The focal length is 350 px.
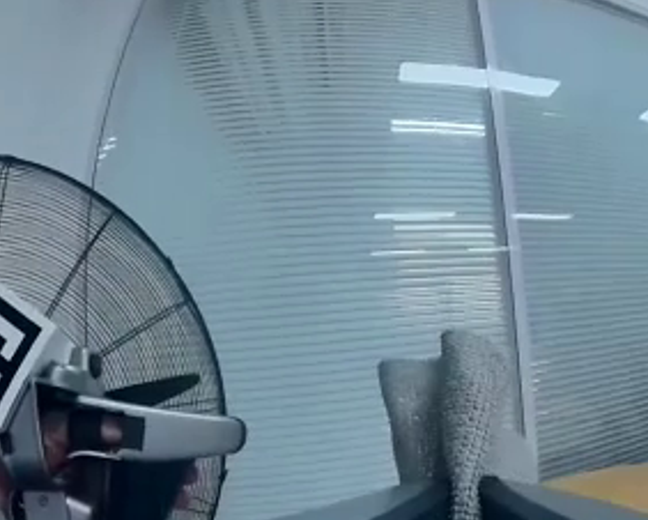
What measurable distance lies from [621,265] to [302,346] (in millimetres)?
896

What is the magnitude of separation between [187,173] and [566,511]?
999 mm

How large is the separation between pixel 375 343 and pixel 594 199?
73.9 centimetres

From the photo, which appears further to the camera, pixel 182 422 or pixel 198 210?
pixel 198 210

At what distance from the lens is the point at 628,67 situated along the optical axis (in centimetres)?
84.8

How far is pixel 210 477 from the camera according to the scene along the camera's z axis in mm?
592

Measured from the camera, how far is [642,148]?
78.6 cm

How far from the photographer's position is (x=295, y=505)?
0.743 m

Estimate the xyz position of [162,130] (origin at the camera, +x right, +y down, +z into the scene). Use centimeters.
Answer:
(-44.5, -34.2, 96.2)

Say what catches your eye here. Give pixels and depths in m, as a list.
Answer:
- cloth [460, 415]: 0.093 m

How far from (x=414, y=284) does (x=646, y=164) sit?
2.855 ft

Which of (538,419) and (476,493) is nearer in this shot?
(476,493)

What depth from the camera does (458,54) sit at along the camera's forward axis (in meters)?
0.917

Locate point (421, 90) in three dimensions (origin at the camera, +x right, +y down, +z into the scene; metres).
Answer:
(0.237, -0.471, 0.902)

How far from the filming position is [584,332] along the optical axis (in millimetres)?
717

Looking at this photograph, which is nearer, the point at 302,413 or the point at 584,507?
the point at 584,507

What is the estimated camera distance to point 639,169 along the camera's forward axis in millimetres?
774

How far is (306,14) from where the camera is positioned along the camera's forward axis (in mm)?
990
